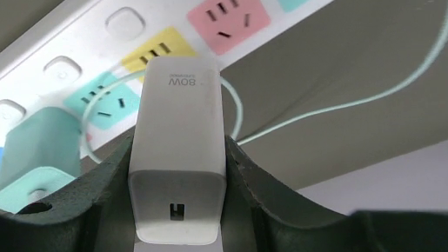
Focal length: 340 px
- Can u tell how long the white plug at (175,102) is
(in centimetres) Round it. Answer in JSON.
- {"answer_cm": 8}
- Any idea how wide the white plug at (175,102) is? (in centimetres) Round it. Answer in JSON.
- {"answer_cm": 3}
- How far off is the white plug at (175,102) from whoever took this picture? (in centimetres) Round it. Answer in JSON.
- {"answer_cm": 13}
- Please report the distance between the lens and the mint adapter at (40,150). (in centimetres) Round it. Answer in JSON.
- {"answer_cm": 17}
